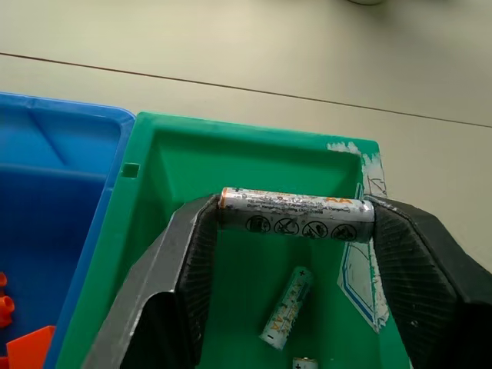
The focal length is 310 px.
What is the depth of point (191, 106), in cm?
24.4
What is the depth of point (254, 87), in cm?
26.5
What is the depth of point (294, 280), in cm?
17.9
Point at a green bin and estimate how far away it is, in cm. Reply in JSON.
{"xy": [180, 159], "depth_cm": 15.4}
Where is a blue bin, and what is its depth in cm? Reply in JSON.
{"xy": [62, 147], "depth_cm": 17.3}
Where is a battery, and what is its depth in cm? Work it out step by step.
Pixel: (254, 211)
Edges: (219, 208), (372, 222)
Span in the image = √((372 − 219)² + (222 − 208)²) = 154 px
True span ≈ 4.8 cm
Depth = focal length × true span / span in the image = 310 × 4.8 / 154 = 9.7 cm
